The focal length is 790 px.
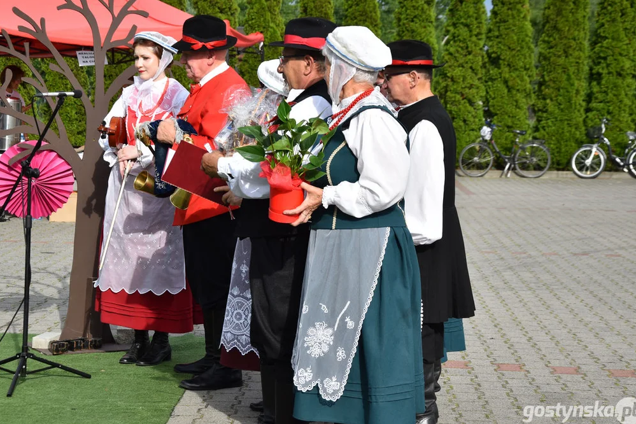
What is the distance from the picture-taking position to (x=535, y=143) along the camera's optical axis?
19163 millimetres

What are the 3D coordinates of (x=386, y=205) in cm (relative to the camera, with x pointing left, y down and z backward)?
(-26, -2, -302)

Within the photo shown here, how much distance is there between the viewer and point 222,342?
396cm

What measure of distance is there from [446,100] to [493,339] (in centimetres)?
1513

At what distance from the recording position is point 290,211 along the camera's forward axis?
3.00 metres

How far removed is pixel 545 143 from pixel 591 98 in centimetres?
162

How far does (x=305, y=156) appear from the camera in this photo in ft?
10.3

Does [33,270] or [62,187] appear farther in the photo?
[33,270]

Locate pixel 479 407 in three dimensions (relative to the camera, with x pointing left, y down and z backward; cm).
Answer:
(-88, 106, -432)

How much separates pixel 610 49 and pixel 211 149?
17.7 metres

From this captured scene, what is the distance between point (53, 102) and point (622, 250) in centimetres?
716

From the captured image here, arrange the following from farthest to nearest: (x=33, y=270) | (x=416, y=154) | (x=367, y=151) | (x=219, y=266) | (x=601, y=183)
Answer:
(x=601, y=183) → (x=33, y=270) → (x=219, y=266) → (x=416, y=154) → (x=367, y=151)

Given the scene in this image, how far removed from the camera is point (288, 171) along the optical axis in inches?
118

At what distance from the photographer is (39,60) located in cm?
2154

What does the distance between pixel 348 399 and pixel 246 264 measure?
966 mm

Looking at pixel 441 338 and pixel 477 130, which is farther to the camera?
pixel 477 130

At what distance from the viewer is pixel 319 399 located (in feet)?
10.3

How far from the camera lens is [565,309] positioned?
665cm

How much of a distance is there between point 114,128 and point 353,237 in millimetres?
2116

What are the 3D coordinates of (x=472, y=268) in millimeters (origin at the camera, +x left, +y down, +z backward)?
(-1666, 609, -8572)

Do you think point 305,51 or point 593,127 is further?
point 593,127

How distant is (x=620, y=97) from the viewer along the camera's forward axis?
19556 mm

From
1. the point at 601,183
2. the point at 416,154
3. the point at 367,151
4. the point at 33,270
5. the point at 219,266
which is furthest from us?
the point at 601,183
